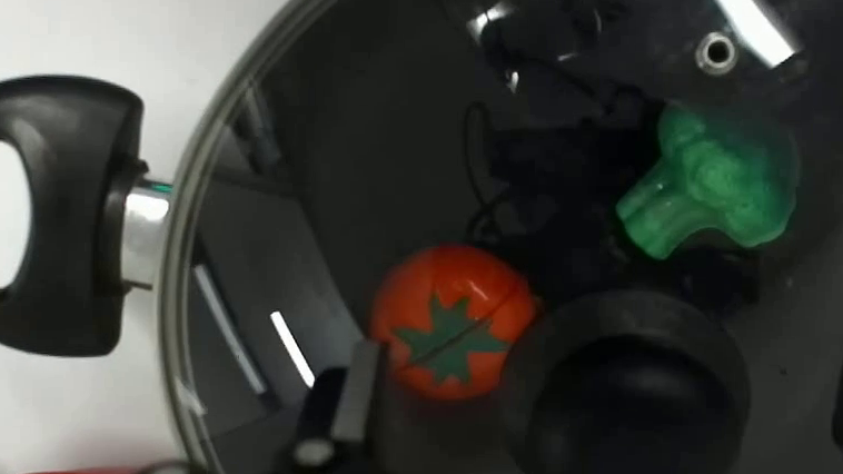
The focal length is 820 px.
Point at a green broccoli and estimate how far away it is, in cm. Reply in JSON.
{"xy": [713, 186], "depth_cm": 26.4}
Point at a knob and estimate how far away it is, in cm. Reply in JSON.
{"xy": [630, 431], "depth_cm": 17.2}
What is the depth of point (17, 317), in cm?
24.3
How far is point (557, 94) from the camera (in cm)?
29.4
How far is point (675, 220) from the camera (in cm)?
27.9
